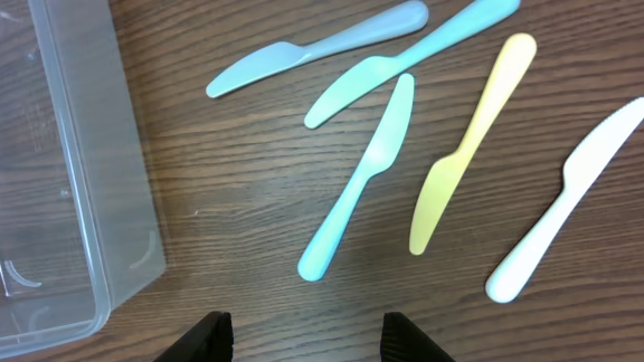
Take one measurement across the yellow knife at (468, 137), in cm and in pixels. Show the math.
Real size ≈ 16.9 cm
Opposite edges: (409, 242), (527, 34)
Size in pixels = √((527 - 409)² + (242 - 34)²) = 239 px
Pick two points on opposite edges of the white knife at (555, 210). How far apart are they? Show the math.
Real size ≈ 16.8 cm
Opposite edges: (491, 299), (633, 102)
Size in pixels = √((633 - 491)² + (299 - 102)²) = 243 px
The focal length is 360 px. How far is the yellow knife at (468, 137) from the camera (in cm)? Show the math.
Distance from the camera = focal length · real size / size in pixels = 360 · 16.9 / 239 = 25.5 cm
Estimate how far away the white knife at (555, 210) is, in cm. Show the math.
Distance from the camera = focal length · real size / size in pixels = 360 · 16.8 / 243 = 24.9 cm
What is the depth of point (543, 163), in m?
0.261
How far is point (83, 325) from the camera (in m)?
0.219
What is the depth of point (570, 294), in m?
0.266
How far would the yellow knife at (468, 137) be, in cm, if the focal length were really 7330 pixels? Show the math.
Distance from the camera = focal length · real size / size in pixels = 7330 · 16.9 / 239 = 518.3 cm
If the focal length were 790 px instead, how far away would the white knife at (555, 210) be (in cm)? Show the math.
Distance from the camera = focal length · real size / size in pixels = 790 · 16.8 / 243 = 54.6 cm
